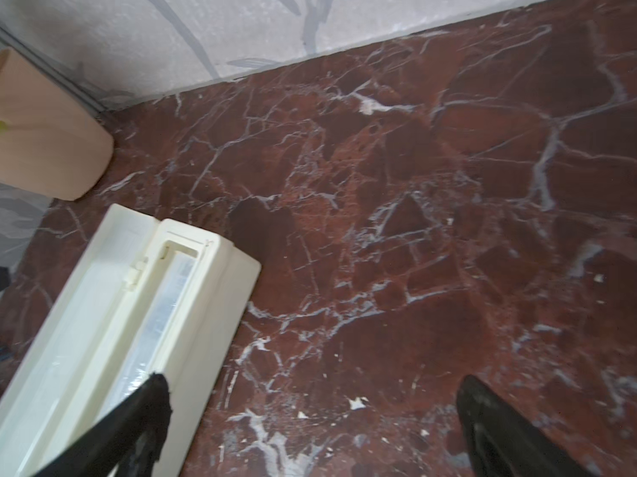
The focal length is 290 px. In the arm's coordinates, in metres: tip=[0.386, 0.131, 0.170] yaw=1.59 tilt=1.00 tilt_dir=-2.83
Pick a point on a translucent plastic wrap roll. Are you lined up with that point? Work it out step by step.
Translucent plastic wrap roll: at (153, 324)
Going straight down, the gripper lands at: (401, 385)
Error right in the image ≈ -0.225 m
Error up in the image ≈ 0.046 m
Image right, in the arm's axes = (cos(yaw), sin(yaw)) = (cos(1.59), sin(1.59)) = (-0.019, 1.000)
Image up, in the arm's axes = (-sin(yaw), cos(yaw)) = (-1.000, -0.019)
Move = error right * image right + error up * image up = -0.225 * (-0.019, 1.000) + 0.046 * (-1.000, -0.019) = (-0.042, -0.226) m
New position = tip + move = (0.386, 0.131) + (-0.042, -0.226) = (0.344, -0.095) m
Distance to move = sqrt((-0.042)^2 + (-0.226)^2) = 0.230 m
Lined up (within 0.02 m)? 0.230 >= 0.02, so no
